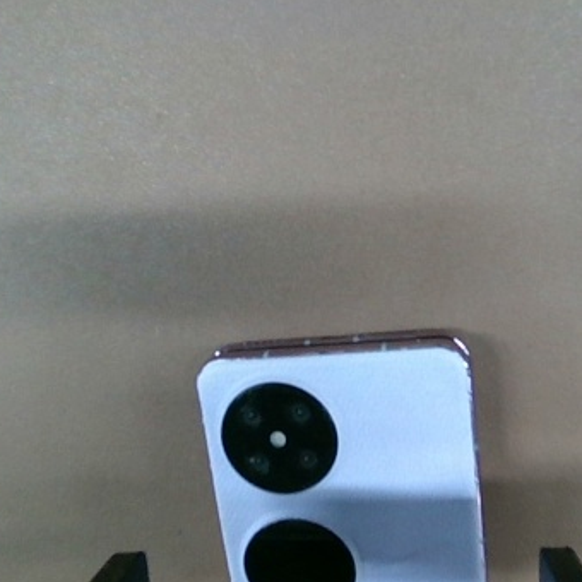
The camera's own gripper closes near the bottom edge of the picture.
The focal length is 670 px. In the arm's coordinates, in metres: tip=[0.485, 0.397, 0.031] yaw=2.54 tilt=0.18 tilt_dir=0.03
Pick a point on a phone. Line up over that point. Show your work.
Phone: at (351, 492)
Going straight down, the gripper lands at: (358, 525)
Error right in the picture ≈ -0.002 m
Error up in the picture ≈ 0.010 m
Picture right, in the arm's axes = (cos(yaw), sin(yaw)) = (cos(2.54), sin(2.54)) = (-0.824, 0.566)
Picture up, in the arm's axes = (-sin(yaw), cos(yaw)) = (-0.566, -0.824)
Move = error right * picture right + error up * picture up = -0.002 * (-0.824, 0.566) + 0.010 * (-0.566, -0.824) = (-0.004, -0.009) m
New position = tip + move = (0.485, 0.397) + (-0.004, -0.009) = (0.481, 0.388) m
Distance to move = sqrt((-0.004)^2 + (-0.009)^2) = 0.010 m
Lined up to begin with (within 0.02 m)? 0.010 < 0.02, so yes
